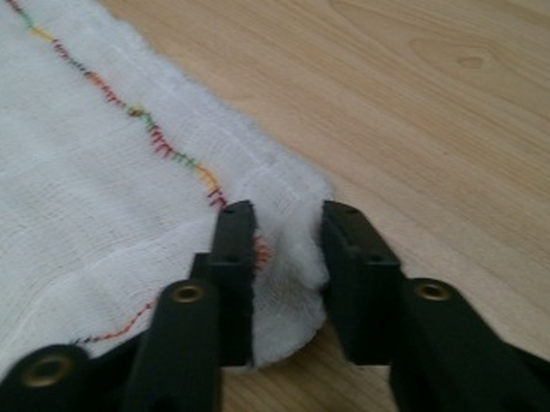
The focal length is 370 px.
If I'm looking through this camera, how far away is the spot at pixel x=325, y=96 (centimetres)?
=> 14.0 centimetres
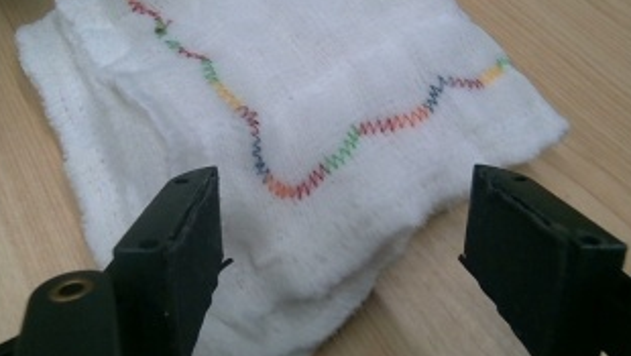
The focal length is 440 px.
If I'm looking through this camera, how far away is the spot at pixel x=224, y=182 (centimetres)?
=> 11.7 centimetres
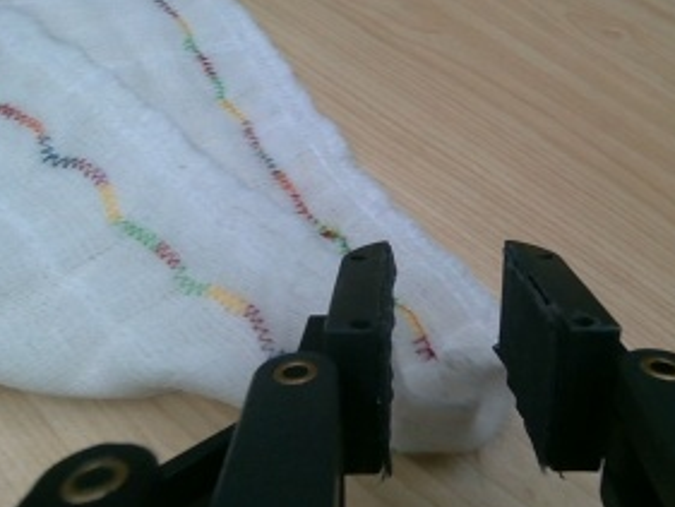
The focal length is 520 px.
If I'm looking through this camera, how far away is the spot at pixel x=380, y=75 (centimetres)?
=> 20.7 centimetres
